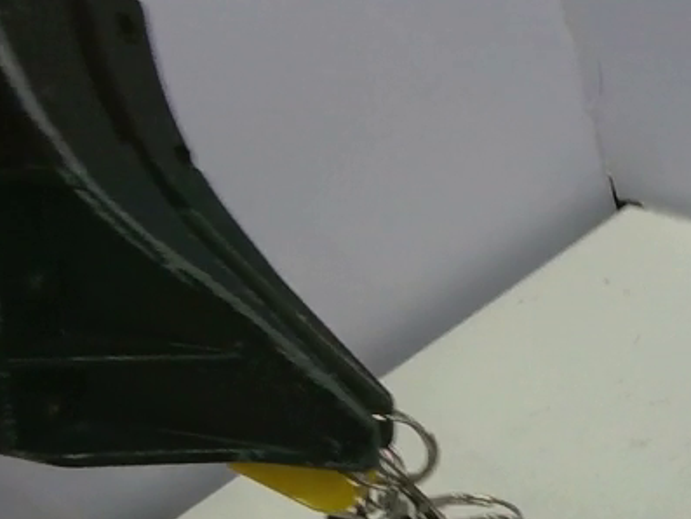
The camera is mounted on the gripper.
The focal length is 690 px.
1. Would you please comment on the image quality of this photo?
The image is somewhat soft and grainy, with little fine detail.
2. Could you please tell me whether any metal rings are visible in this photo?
Yes, there are.
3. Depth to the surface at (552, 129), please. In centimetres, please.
About 80.3 cm
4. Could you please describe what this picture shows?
A dark gripper jaw reaches in from the left, with silver metal rings and a yellow object at its tip, above a white surface with pale walls behind it.
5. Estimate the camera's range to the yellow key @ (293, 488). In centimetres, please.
About 14.9 cm
